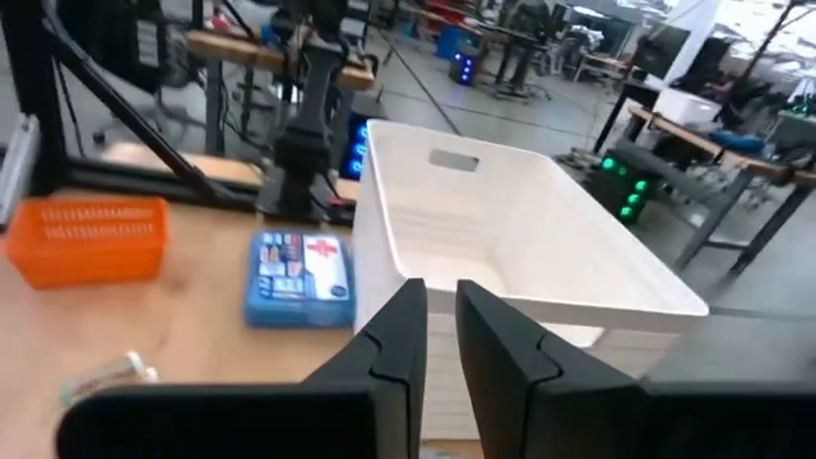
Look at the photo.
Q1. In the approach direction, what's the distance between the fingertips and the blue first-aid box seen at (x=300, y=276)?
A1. About 376 millimeters along the axis.

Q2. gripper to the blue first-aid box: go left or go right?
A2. left

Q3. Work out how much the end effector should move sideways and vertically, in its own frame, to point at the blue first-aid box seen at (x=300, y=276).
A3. It's 146 millimeters left and 185 millimeters down in the gripper's frame.

